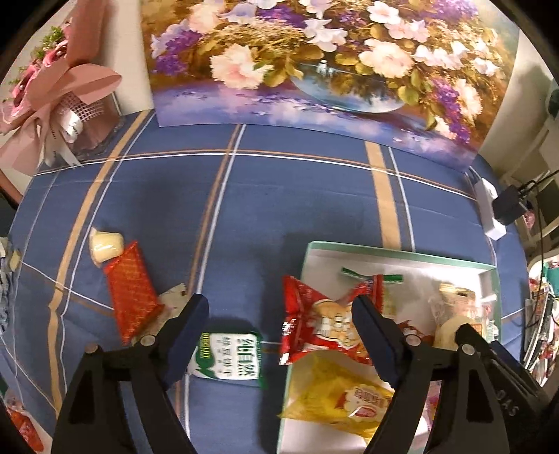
<question>Depth reading at the spot at column 216, row 381 (metres)? Reply in plain English.</question>
<answer>Approximately 0.163 m.</answer>
<question>Checking: how far is the spot at column 258, row 270 from my camera right now (metres)? Reply in plain English.</question>
<answer>That's 0.210 m.</answer>
<question>camera to the spot at column 180, row 361 distance pls
Use metres. Reply in plain English.</question>
<answer>That's 0.069 m.</answer>
<question>What's the camera's distance to the spot at column 427, row 147 (metres)? Reply in plain English.</question>
<answer>About 0.281 m.</answer>
<question>How far from the camera would you say the spot at column 181, row 289 is (metres)? Reply in plain English.</question>
<answer>Close to 0.193 m.</answer>
